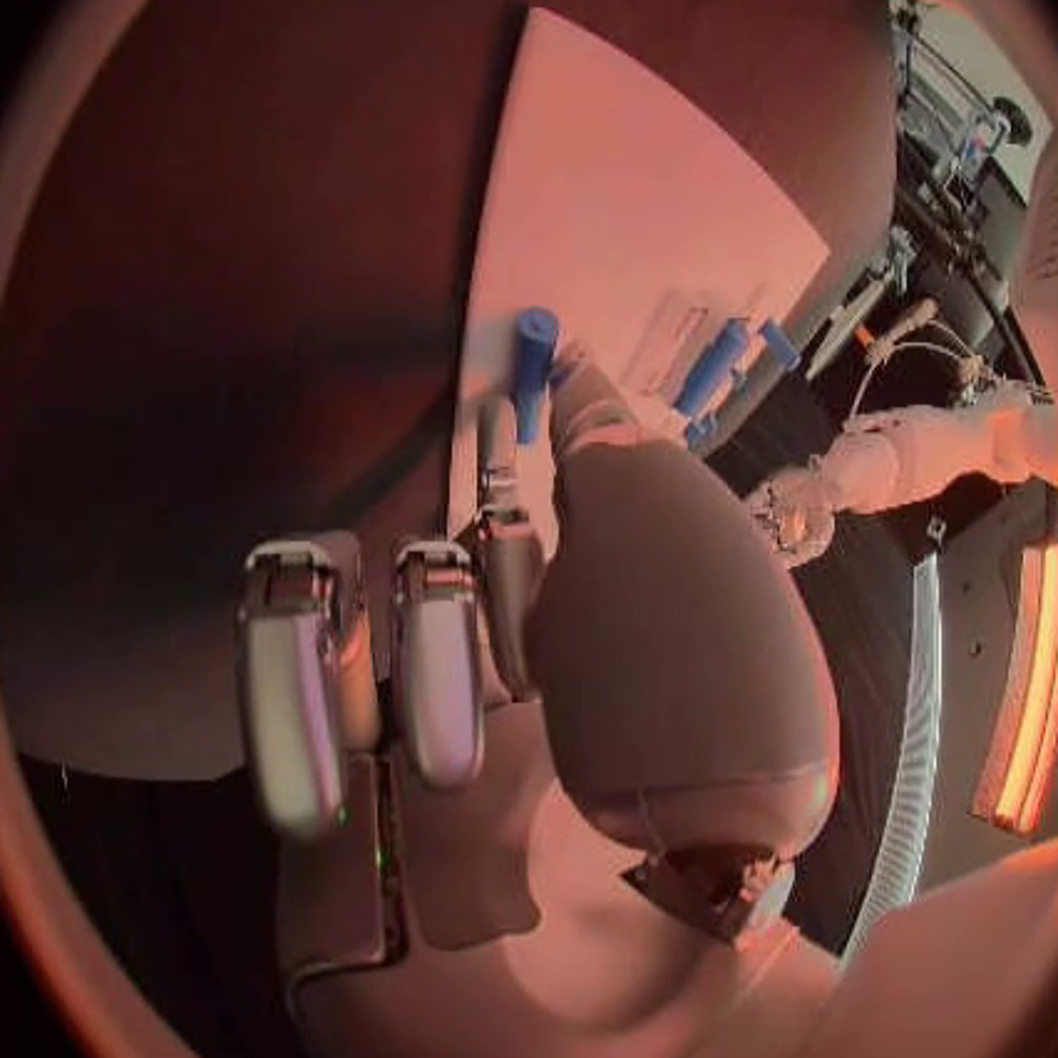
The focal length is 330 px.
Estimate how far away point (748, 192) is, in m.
0.124
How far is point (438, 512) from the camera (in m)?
0.168
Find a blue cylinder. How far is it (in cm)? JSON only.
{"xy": [731, 341], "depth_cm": 17.3}
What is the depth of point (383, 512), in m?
0.135
